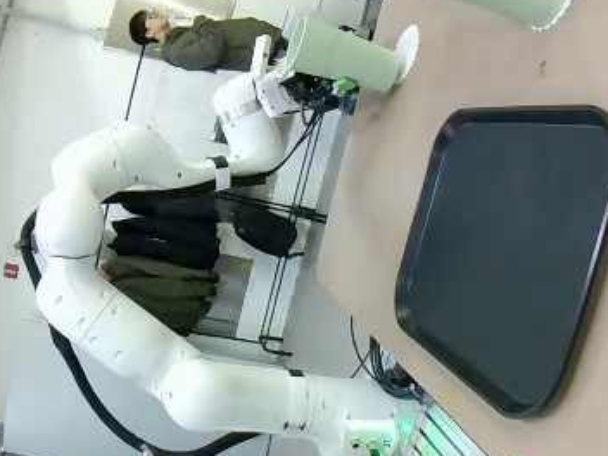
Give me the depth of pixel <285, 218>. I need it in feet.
13.8 ft

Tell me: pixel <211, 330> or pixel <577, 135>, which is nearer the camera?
pixel <577, 135>

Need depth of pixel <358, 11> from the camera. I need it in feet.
14.5 ft

